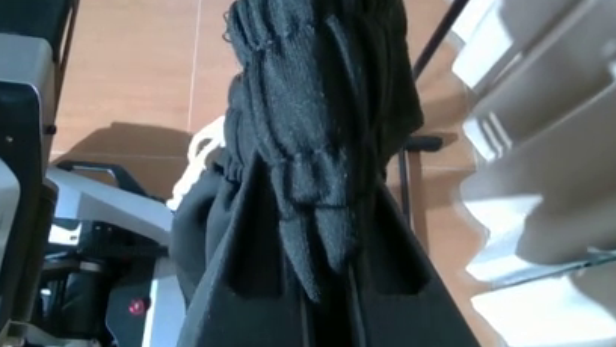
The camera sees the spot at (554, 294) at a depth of 95.4 centimeters.
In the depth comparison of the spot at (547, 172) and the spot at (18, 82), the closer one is the spot at (18, 82).
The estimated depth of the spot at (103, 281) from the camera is 99.0 centimeters.
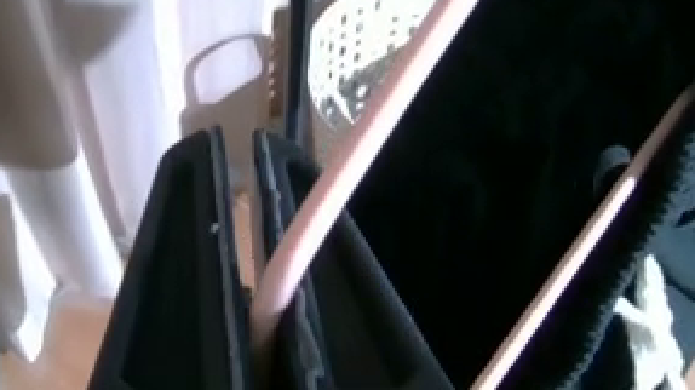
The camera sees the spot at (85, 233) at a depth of 112.2 centimeters.
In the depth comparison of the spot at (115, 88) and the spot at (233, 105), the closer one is the spot at (115, 88).
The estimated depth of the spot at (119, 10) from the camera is 92.8 centimeters.
